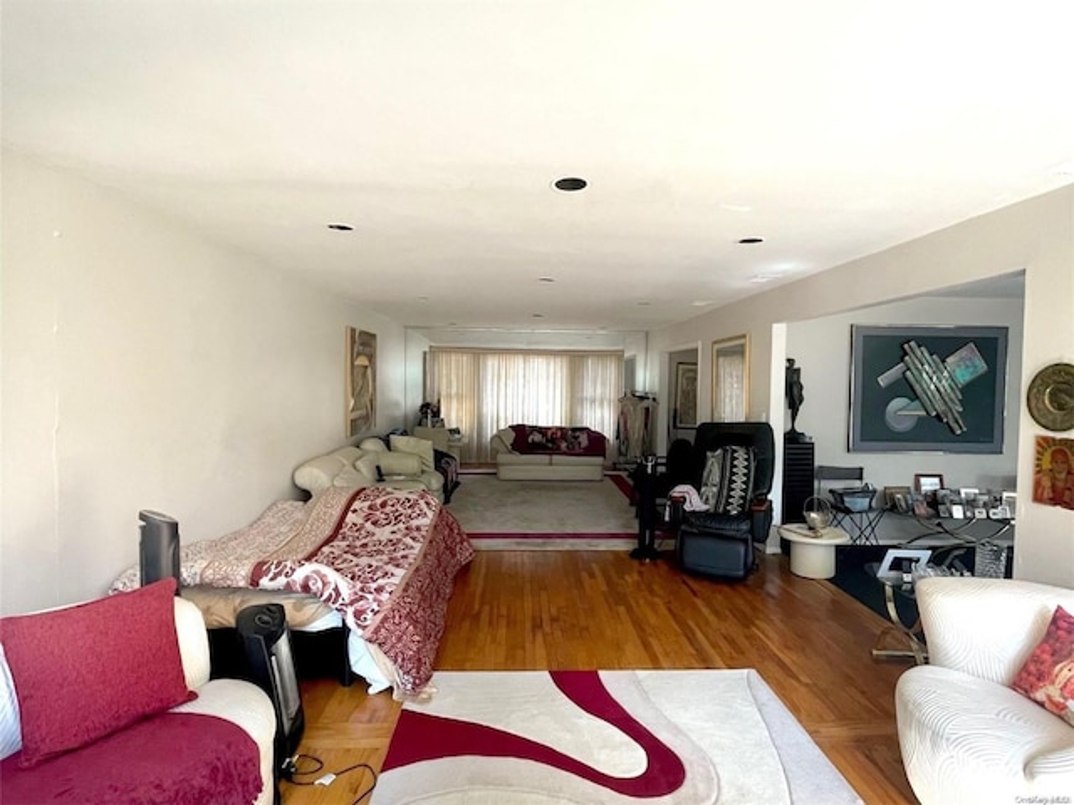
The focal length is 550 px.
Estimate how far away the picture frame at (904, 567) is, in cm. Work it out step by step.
Edge pixels: (877, 577), (931, 551)
Physical span ~ 34.9 cm
Apparent span = sqrt((931 - 877)**2 + (577 - 551)**2) = 60 px
Distance = focal length * physical span / apparent span = 550 * 34.9 / 60 = 319.9 cm
